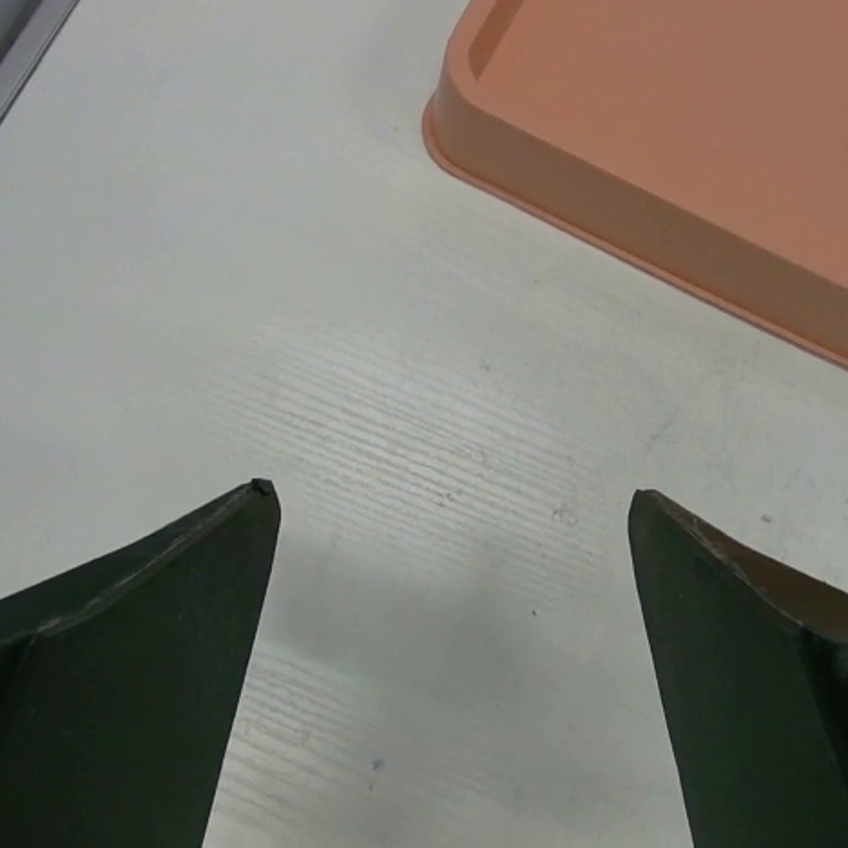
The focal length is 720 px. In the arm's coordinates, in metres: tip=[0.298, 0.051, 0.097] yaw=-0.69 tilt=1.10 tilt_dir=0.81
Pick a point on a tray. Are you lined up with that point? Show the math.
Tray: at (816, 151)
Going straight down, the gripper lands at: (424, 528)
Gap right in the image ≈ 0.137 m
Gap up in the image ≈ 0.136 m
Image right, in the arm's axes = (cos(yaw), sin(yaw)) = (cos(-0.69), sin(-0.69)) = (0.771, -0.637)
Image up, in the arm's axes = (-sin(yaw), cos(yaw)) = (0.637, 0.771)
Move = gap right × image right + gap up × image up = 0.137 × (0.771, -0.637) + 0.136 × (0.637, 0.771) = (0.192, 0.018) m
New position = tip + move = (0.298, 0.051) + (0.192, 0.018) = (0.490, 0.069) m
Length of the move = √(0.192² + 0.018²) = 0.193 m
Lined up (within 0.02 m)? 0.193 ≥ 0.02, so no
